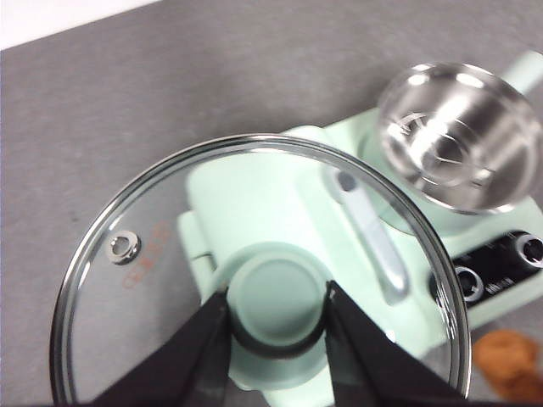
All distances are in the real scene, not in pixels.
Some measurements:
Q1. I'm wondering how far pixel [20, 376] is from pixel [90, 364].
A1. 7.4 centimeters

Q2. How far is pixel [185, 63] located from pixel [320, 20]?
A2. 21.0 centimeters

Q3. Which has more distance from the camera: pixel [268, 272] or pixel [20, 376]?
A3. pixel [20, 376]

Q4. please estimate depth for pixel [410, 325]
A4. 35.0 centimeters

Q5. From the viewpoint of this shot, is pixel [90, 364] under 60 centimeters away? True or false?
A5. true

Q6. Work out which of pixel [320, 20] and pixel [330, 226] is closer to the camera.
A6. pixel [330, 226]

